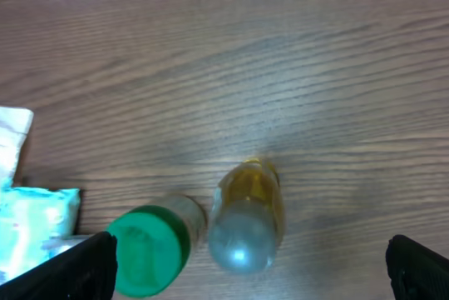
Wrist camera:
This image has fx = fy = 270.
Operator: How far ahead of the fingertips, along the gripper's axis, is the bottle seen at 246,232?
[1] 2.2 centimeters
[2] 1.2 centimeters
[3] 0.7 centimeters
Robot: [1]
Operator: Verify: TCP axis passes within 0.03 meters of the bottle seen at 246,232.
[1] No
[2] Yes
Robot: [2]
